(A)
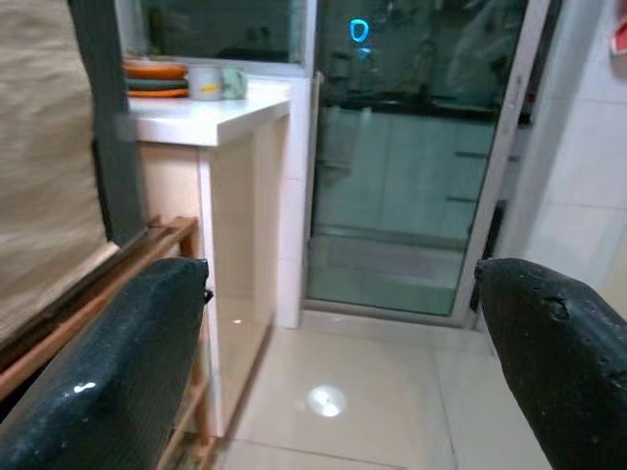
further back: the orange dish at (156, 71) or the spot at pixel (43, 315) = orange dish at (156, 71)
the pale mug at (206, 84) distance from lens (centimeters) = 93
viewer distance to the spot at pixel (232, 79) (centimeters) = 98
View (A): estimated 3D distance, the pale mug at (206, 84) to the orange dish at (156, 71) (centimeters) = 11
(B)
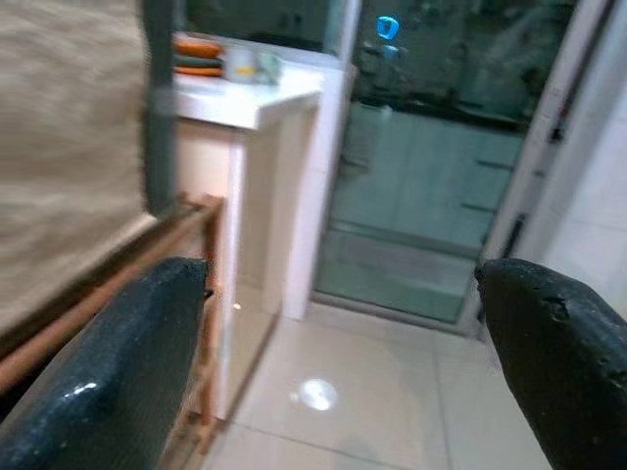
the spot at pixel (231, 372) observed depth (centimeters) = 89
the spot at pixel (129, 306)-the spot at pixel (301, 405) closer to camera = spot at pixel (129, 306)
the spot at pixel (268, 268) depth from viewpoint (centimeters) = 100
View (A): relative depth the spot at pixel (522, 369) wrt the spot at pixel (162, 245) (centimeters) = -51
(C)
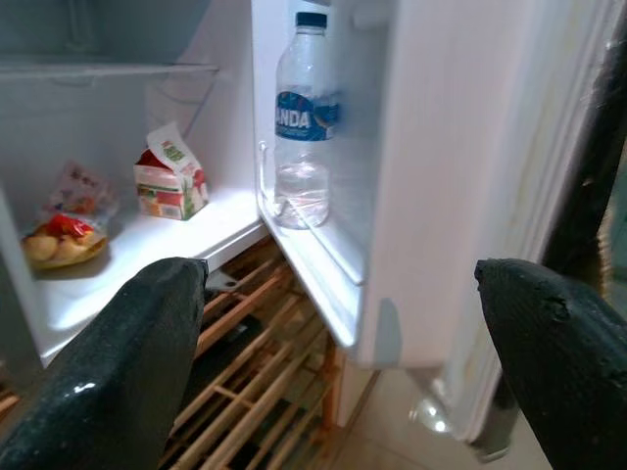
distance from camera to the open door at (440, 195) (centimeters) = 23
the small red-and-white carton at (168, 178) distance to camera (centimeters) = 50
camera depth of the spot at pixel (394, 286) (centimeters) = 25
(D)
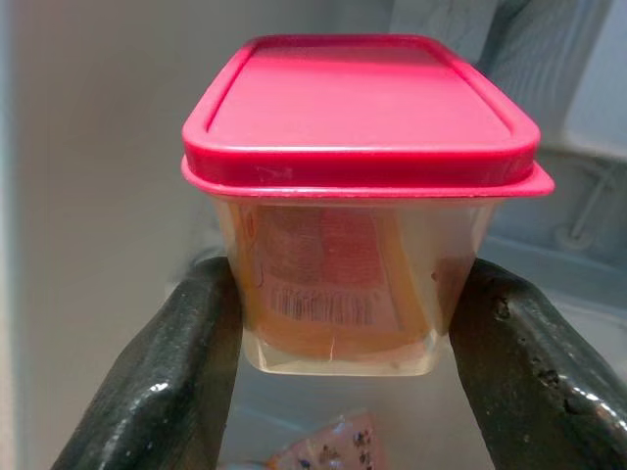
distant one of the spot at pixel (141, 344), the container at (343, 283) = container at (343, 283)
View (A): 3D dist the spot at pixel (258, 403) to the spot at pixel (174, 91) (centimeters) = 82
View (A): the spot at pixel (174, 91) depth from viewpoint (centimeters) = 92
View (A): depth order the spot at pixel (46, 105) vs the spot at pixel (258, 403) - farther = spot at pixel (258, 403)
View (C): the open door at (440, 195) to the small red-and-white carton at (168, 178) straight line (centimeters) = 38
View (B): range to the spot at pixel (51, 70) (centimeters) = 30
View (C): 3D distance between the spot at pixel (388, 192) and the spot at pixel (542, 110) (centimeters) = 8
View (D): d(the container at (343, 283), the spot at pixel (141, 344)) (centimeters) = 4
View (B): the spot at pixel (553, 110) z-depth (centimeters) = 113
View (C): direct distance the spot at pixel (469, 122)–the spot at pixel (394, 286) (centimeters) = 10
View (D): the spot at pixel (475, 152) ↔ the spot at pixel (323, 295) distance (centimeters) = 5
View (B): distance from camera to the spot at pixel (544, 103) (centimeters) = 113
